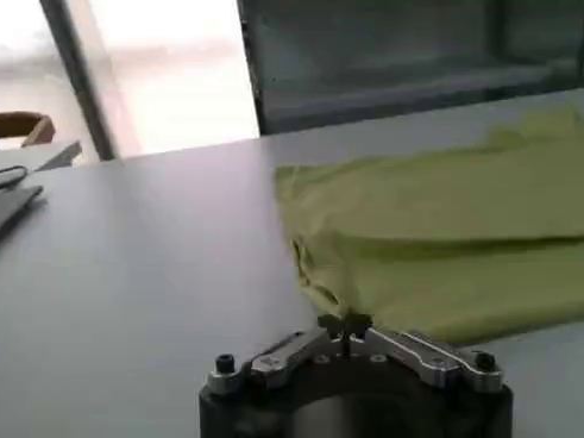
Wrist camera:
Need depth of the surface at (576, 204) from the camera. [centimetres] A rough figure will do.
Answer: Estimated at 31 centimetres.
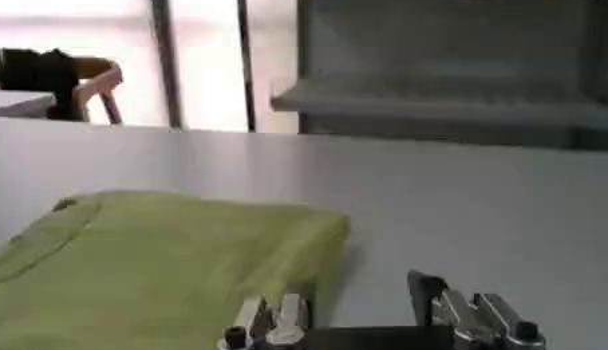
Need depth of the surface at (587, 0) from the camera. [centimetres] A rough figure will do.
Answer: Estimated at 125 centimetres.
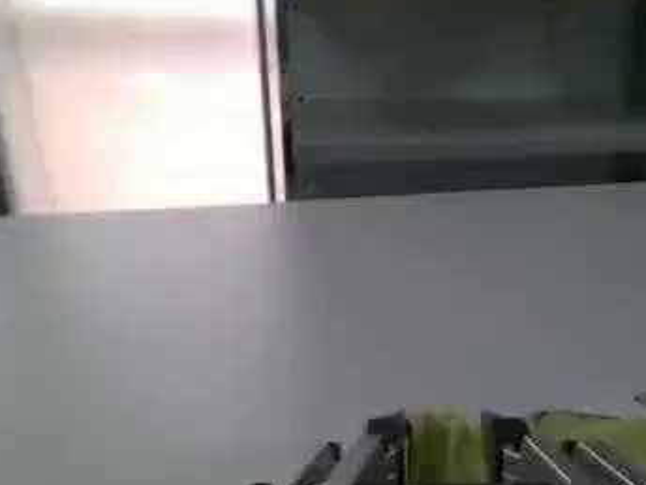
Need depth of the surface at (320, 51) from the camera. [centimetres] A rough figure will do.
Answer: Estimated at 145 centimetres.
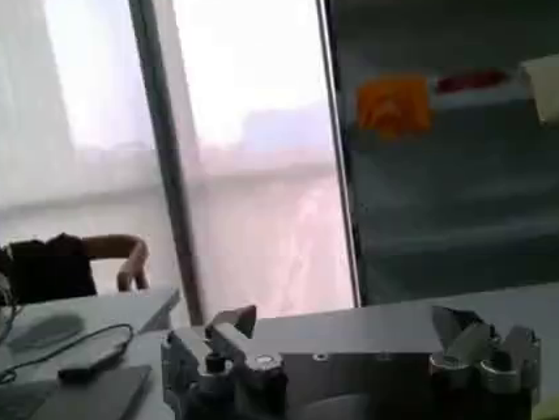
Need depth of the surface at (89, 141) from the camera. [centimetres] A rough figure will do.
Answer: Estimated at 185 centimetres.
